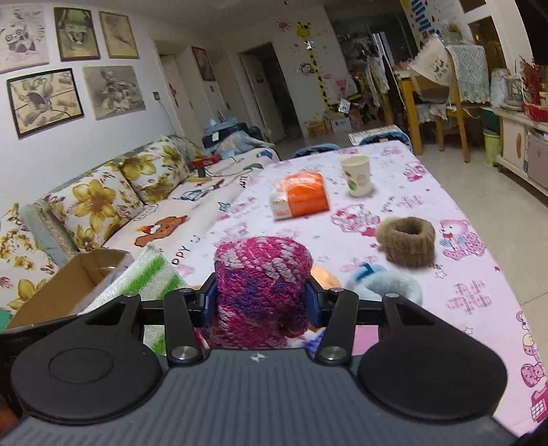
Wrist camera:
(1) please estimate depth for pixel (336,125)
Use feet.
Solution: Roughly 11.3 ft.
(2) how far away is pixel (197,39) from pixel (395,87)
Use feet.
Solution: Roughly 8.4 ft.
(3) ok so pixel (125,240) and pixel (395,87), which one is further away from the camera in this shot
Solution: Pixel (395,87).
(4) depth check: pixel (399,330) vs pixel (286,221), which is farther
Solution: Pixel (286,221).
